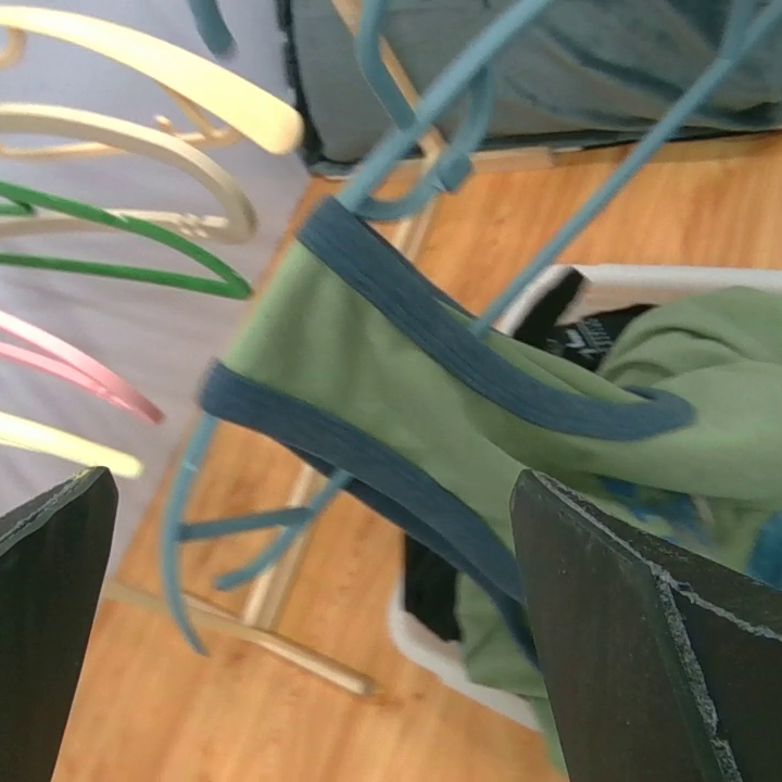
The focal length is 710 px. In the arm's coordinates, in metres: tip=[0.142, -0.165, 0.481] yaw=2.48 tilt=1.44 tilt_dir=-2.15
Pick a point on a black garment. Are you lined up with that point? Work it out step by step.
Black garment: at (580, 340)
Spot straight below the gripper: (673, 724)
Gap right in the image ≈ 0.011 m (measured parallel to the ground, though from here the point appears left of the landing spot)
Gap up in the image ≈ 0.253 m
Image right, in the arm's axes = (cos(yaw), sin(yaw)) = (cos(2.48), sin(2.48)) = (-0.789, 0.614)
Image up, in the arm's axes = (-sin(yaw), cos(yaw)) = (-0.614, -0.789)
Move = gap right × image right + gap up × image up = 0.011 × (-0.789, 0.614) + 0.253 × (-0.614, -0.789) = (-0.164, -0.193) m
Goal = tip + move = (0.142, -0.165) + (-0.164, -0.193) = (-0.022, -0.358) m
Length of the move = √((-0.164)² + (-0.193)²) = 0.253 m
Lined up (within 0.02 m)? 0.253 ≥ 0.02, so no
